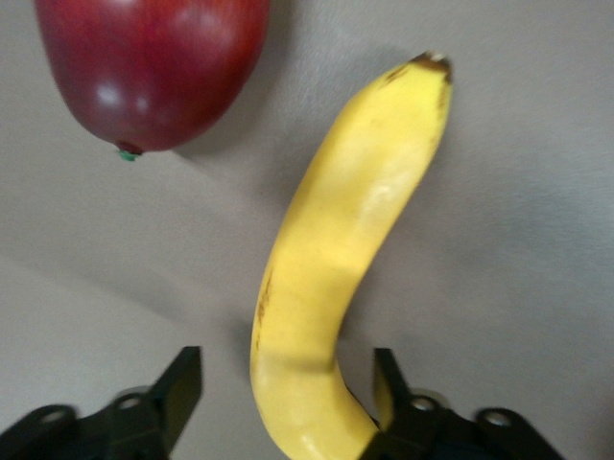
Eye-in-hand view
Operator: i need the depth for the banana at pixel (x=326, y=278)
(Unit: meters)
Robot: Roughly 0.13 meters.
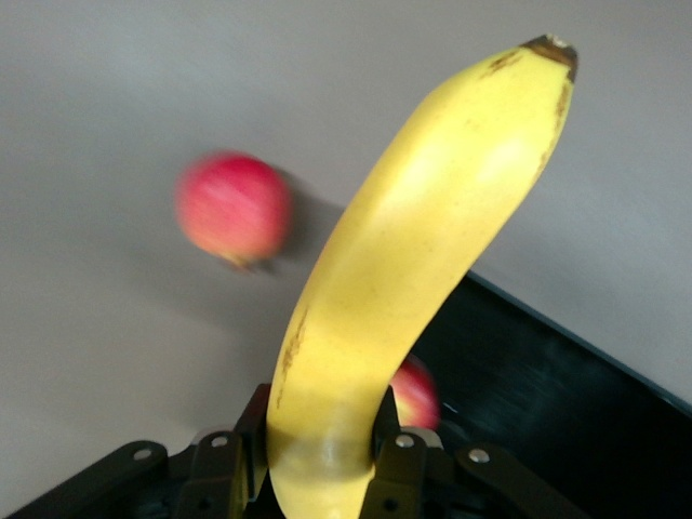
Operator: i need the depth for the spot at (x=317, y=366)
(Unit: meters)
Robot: Roughly 0.12 meters.
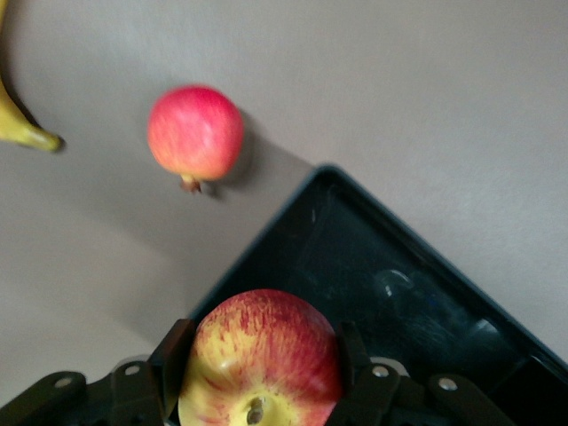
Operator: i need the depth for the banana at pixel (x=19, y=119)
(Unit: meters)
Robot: Roughly 0.31 meters.
